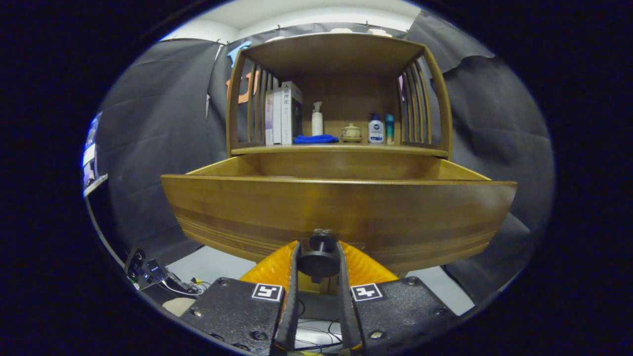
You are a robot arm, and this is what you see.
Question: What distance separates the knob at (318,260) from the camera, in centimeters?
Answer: 10.8 cm

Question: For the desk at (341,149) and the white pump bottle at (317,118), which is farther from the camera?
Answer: the white pump bottle

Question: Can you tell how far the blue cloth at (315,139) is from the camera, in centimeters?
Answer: 51.3 cm

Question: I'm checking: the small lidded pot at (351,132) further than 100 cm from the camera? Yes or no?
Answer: no

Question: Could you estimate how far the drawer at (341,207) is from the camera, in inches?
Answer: 5.7 in

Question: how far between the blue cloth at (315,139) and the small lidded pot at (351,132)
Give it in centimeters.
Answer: 14.7 cm

